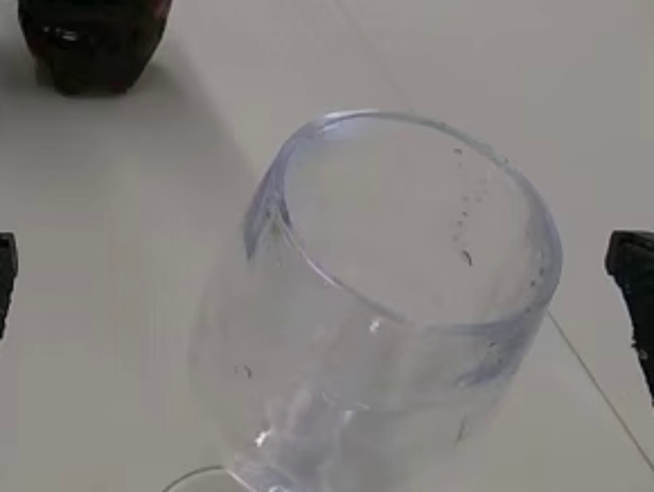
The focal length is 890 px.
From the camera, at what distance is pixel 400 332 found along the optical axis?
0.542 feet

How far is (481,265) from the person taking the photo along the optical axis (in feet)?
0.609

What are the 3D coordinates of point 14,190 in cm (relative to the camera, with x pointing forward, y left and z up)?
(35.2, 12.8, 2.2)

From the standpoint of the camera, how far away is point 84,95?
1.318 feet

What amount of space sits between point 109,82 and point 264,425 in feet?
0.831

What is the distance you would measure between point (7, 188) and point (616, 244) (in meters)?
0.293

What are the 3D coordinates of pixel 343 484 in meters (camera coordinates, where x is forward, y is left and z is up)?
(0.200, -0.003, -0.051)

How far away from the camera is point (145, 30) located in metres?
0.391

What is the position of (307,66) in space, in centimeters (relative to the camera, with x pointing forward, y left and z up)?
(47.1, 1.1, 9.5)

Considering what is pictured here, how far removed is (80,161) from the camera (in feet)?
1.228

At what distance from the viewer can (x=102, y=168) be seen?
14.78 inches

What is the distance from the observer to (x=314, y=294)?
168 mm

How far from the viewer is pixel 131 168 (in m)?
0.381

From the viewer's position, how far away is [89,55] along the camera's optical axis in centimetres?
38.9
